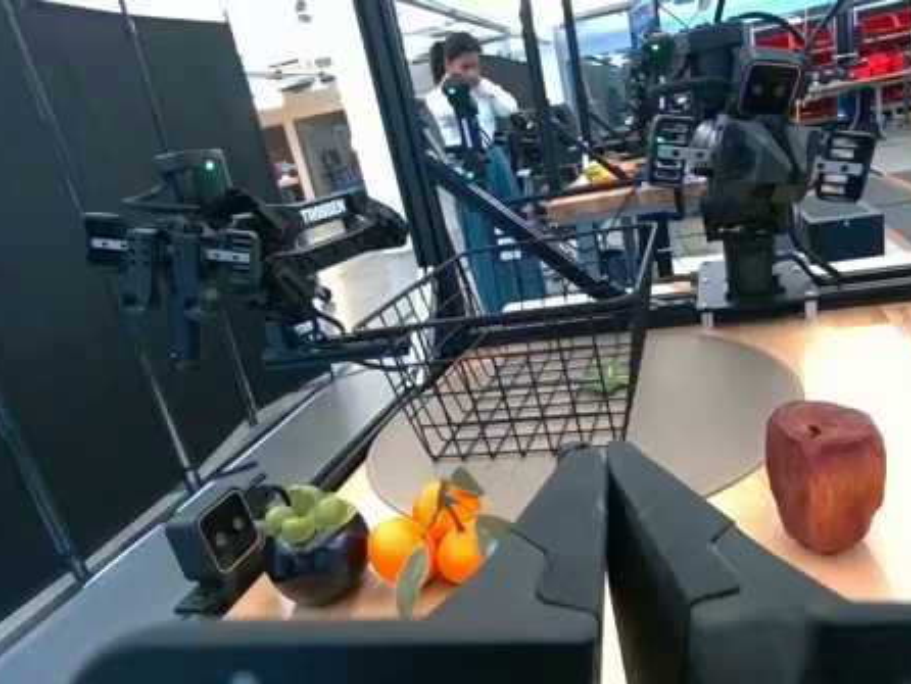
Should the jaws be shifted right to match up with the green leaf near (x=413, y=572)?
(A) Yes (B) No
B
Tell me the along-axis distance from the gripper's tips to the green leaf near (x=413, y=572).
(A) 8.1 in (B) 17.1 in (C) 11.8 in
A
